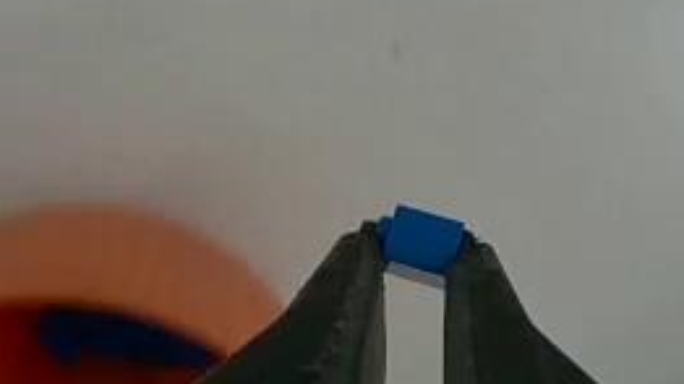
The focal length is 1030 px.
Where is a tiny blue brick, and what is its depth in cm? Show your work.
Location: (419, 239)
Opposite edges: (377, 227), (457, 251)
Size in the image = sqrt((457 - 377)^2 + (251 - 227)^2) = 84 px
Actual size ≈ 1.2 cm
Distance from the camera = focal length * actual size / size in the image = 1030 * 1.2 / 84 = 14.7 cm
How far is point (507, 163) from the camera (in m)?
0.34
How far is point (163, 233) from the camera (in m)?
0.32
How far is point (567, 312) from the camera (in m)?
0.36
